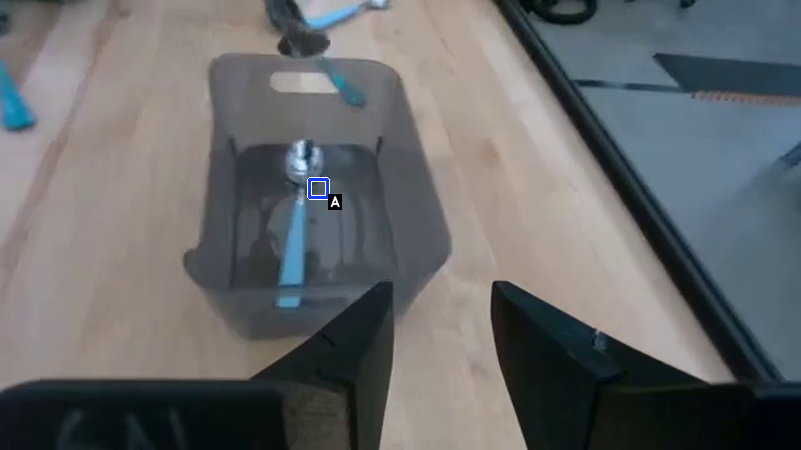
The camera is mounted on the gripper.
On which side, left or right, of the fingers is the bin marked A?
Left.
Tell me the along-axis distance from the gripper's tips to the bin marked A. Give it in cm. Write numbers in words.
Twenty-three centimetres.
